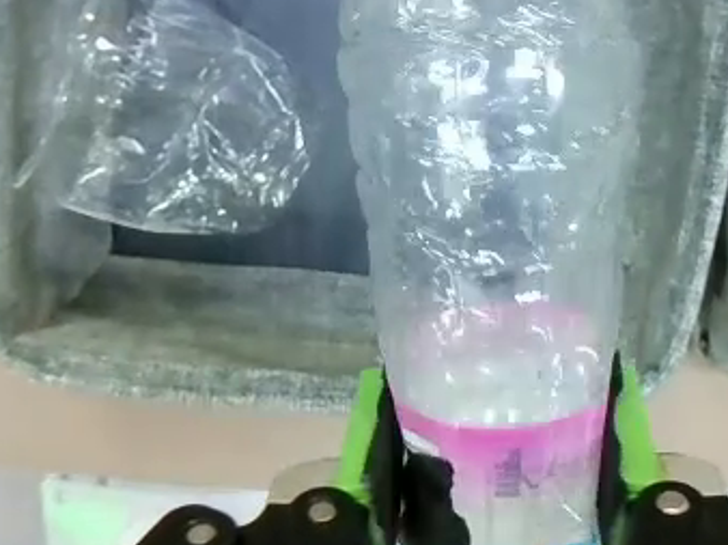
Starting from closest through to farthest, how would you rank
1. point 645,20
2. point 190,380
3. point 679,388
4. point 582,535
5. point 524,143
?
1. point 524,143
2. point 582,535
3. point 190,380
4. point 645,20
5. point 679,388

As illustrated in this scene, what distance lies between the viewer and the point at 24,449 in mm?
383

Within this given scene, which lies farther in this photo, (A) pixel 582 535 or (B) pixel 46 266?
(B) pixel 46 266

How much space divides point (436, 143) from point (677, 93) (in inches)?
9.60

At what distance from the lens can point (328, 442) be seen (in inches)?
15.54

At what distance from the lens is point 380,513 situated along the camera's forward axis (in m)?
0.12

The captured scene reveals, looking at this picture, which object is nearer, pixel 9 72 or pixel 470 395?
pixel 470 395

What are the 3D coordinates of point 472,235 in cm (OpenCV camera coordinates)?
(1.6, -0.5, 11.3)

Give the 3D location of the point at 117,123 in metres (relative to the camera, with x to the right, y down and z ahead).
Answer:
(-0.098, -0.057, 0.294)

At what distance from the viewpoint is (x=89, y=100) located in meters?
0.29

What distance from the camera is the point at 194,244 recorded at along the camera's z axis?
35.6cm

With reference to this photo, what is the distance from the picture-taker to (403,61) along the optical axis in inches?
4.22

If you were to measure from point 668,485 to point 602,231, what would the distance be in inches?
1.60

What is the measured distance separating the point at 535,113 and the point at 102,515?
0.53 m

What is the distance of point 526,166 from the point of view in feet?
0.36

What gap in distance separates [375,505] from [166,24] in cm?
22.3

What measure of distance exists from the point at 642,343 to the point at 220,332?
0.19 m

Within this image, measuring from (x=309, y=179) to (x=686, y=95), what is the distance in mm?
170

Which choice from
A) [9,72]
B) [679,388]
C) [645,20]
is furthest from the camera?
[679,388]

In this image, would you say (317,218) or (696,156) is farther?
(317,218)

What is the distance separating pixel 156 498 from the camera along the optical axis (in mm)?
546

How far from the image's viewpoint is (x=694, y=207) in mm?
294

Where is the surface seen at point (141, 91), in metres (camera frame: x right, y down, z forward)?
(-0.087, -0.068, 0.289)
